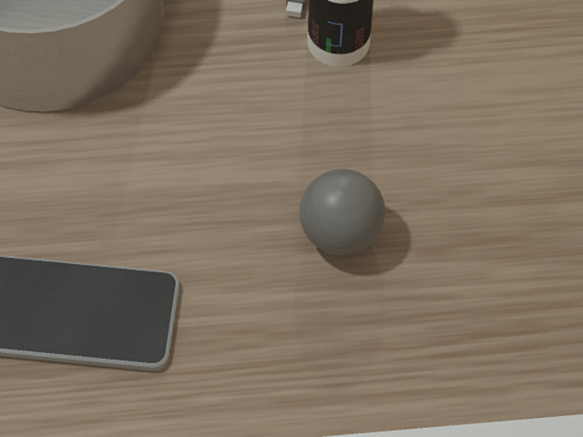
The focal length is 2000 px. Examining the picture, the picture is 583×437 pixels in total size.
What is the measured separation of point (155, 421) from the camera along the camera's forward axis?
1265mm

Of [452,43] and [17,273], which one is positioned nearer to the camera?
[17,273]

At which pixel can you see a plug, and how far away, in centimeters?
[294, 7], 142.3 centimeters

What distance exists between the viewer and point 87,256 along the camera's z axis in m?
1.326

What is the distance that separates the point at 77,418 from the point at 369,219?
0.226 metres

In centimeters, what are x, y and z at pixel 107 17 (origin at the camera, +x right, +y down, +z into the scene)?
(-12.1, -13.2, 131.4)

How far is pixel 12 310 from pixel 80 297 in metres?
0.045

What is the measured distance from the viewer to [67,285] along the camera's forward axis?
1305mm

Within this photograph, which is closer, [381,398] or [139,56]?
[381,398]

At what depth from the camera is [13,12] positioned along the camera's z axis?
1420mm

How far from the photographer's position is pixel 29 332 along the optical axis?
1286mm

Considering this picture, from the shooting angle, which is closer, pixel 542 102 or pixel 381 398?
pixel 381 398

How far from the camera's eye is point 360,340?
1297 millimetres

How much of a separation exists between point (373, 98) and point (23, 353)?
1.009ft

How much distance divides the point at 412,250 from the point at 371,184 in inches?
2.38

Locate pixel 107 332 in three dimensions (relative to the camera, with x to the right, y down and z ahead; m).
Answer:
(-0.119, 0.074, 1.287)

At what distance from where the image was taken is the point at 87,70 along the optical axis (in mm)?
1352

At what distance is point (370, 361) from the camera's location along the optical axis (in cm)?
128.9
